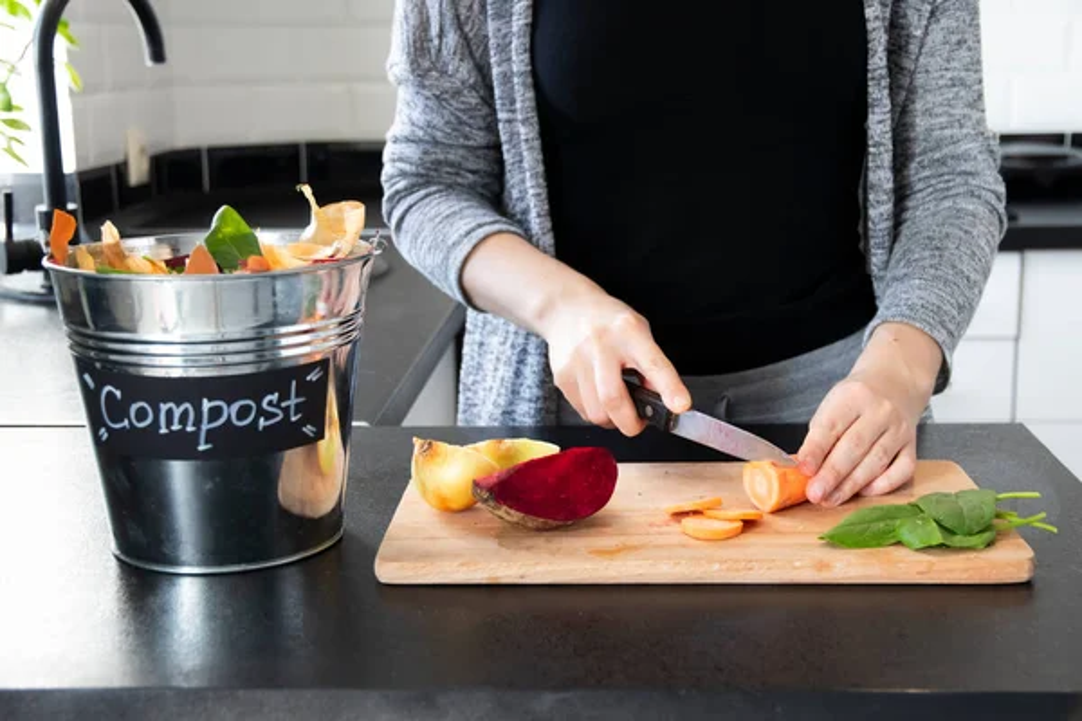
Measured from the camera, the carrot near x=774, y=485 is 1.42m away.
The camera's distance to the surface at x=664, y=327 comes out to 1.86m.
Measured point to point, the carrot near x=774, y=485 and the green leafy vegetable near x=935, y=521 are 0.12m apart.
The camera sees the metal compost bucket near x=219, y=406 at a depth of 1.28m.
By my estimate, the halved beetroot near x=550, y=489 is 1.38m from the camera.
